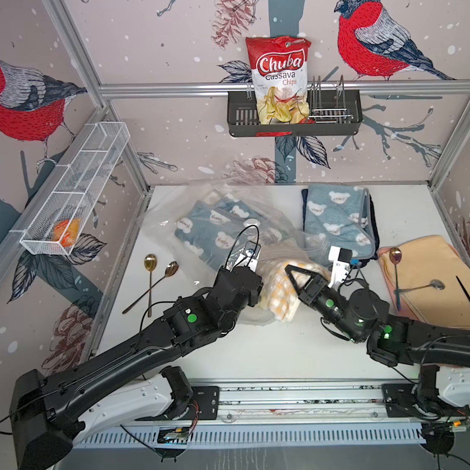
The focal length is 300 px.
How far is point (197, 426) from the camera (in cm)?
72.3
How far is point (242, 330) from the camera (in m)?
0.86
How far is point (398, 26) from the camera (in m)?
0.85
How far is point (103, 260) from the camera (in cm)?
102.0
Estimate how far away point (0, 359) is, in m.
0.63
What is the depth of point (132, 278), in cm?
98.1
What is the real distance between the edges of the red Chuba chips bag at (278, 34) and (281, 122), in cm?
23.3
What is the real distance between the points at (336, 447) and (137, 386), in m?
0.47
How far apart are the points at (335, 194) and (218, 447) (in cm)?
82.0
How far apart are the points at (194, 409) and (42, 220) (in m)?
0.57
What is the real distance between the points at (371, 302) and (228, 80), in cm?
79.1
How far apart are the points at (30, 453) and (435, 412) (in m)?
0.71
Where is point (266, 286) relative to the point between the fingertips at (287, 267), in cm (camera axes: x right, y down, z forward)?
-4.6, 4.2, 0.1
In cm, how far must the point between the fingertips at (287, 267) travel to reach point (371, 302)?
21.0
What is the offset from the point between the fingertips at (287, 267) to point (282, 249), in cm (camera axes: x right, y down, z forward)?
-0.2, -0.6, 26.1
